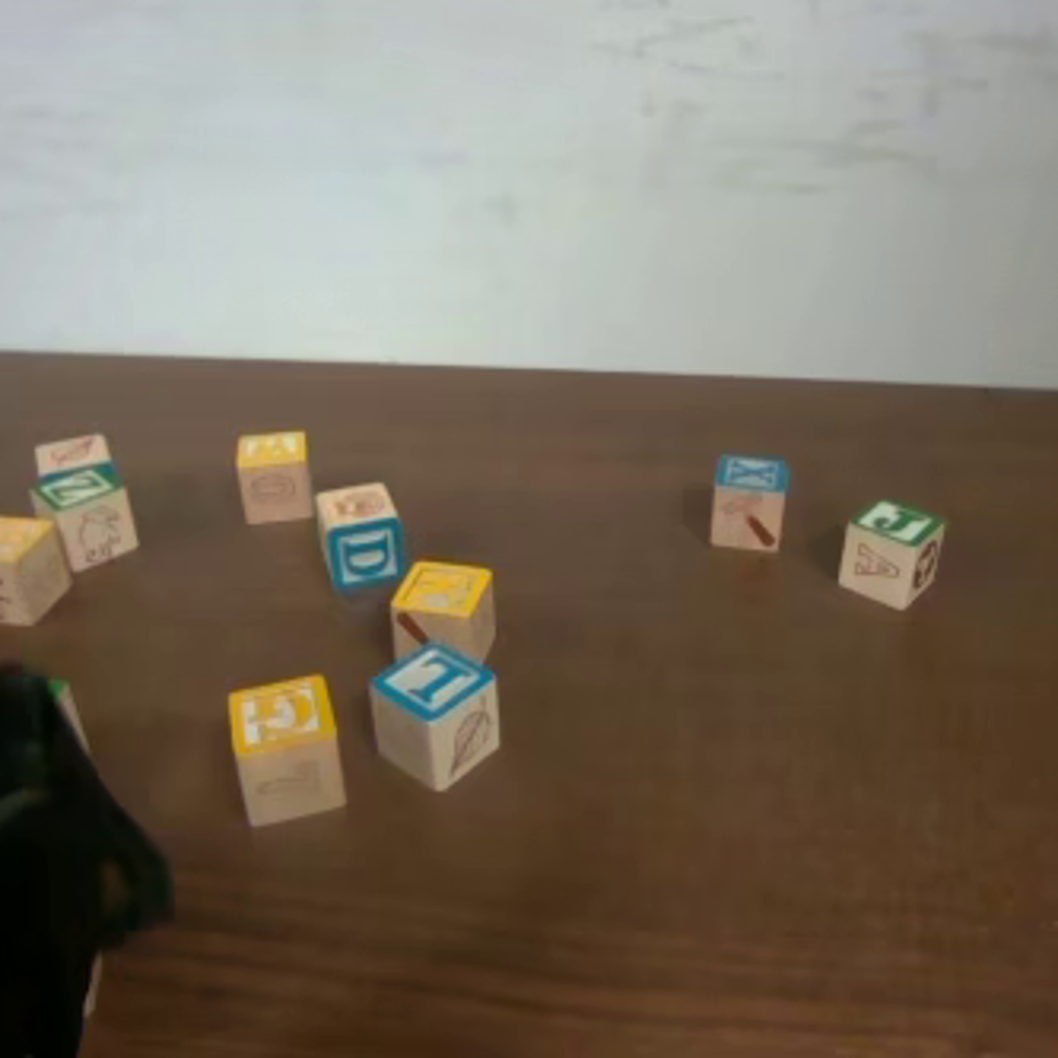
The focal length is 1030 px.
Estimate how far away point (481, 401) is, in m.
0.60
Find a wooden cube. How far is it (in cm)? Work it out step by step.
Location: (281, 713)
Edge pixels: (273, 683), (300, 814)
Size in the image = √((300 − 273)² + (814 − 683)²) = 134 px
Real size ≈ 4.2 cm
Depth = focal length × real size ÷ size in the image = 1030 × 4.2 ÷ 134 = 32.3 cm
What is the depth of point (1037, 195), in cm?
57.0
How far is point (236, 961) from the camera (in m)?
0.28
